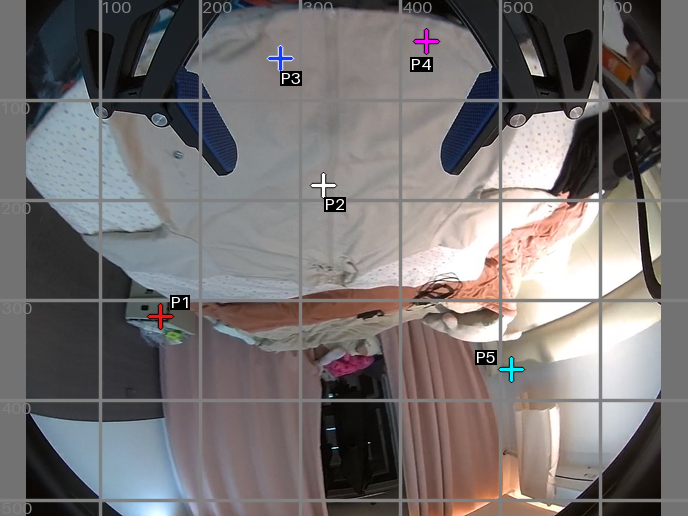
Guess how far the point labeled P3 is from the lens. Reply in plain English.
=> 216 millimeters.
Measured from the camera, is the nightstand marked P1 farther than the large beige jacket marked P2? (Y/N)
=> Y
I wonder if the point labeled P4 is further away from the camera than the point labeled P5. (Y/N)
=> N
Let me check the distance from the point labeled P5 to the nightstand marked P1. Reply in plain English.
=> Estimated: 2561 millimeters.
